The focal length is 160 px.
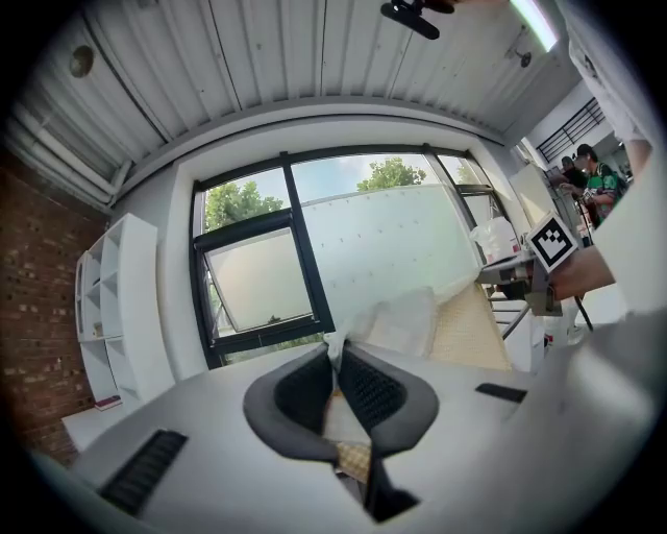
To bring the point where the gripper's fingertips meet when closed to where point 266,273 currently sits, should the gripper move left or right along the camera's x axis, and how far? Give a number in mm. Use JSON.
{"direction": "left", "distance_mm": 530}

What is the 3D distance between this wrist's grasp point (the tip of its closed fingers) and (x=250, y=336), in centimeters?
108.0

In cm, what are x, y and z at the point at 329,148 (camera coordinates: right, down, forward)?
(-3.7, -119.0, 137.5)

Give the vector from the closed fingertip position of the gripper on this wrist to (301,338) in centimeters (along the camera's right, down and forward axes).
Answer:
(-22.9, 45.1, 91.3)

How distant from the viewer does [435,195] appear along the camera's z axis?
143.5cm

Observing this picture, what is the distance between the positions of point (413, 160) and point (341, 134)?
0.92 meters

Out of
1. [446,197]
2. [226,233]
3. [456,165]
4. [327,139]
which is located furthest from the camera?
[456,165]

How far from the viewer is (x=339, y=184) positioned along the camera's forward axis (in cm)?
133.9

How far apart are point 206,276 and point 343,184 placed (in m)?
1.42

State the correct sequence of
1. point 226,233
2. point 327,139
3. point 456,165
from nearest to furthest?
point 226,233 < point 327,139 < point 456,165

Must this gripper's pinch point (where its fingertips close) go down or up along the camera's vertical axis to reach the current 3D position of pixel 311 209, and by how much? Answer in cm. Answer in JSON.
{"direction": "up", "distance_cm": 52.7}

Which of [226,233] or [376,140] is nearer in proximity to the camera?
[226,233]

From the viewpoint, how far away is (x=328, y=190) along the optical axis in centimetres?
131.3

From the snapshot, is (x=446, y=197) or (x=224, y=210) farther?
(x=446, y=197)

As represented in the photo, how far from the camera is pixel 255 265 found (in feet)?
3.83

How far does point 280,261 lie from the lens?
1192 mm

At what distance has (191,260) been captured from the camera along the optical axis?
95.1 cm

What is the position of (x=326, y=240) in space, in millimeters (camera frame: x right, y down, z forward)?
(-53, -199, 1208)

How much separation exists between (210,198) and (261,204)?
0.57 m

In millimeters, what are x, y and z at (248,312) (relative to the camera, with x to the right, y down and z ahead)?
(-659, 361, 1108)

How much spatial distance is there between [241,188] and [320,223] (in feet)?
2.75

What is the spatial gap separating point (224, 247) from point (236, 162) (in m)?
0.81

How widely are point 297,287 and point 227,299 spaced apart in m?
0.58

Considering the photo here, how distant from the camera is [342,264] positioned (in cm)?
117.9

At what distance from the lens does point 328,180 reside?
1.34 m

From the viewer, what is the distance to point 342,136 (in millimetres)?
1254

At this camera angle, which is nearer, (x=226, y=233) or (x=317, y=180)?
(x=226, y=233)
